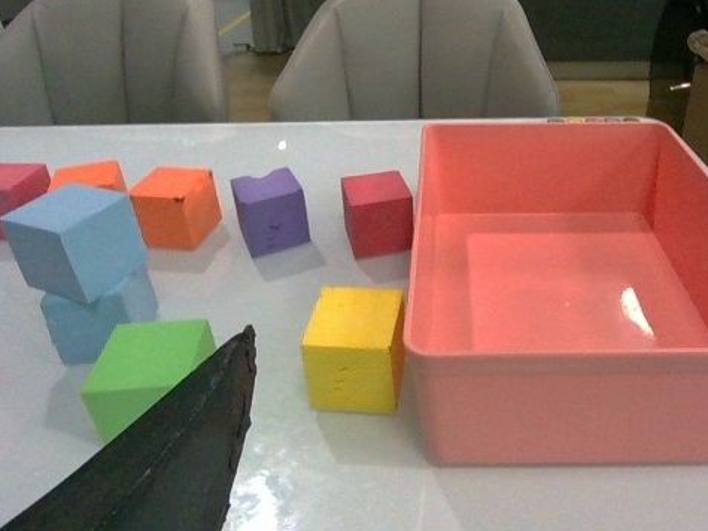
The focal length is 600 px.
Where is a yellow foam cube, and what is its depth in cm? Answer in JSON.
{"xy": [355, 348], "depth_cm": 38.0}
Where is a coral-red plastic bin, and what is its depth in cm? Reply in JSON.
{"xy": [605, 273], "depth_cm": 54.8}
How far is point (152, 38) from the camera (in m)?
1.06
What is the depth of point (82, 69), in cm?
107.5
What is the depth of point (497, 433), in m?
0.35
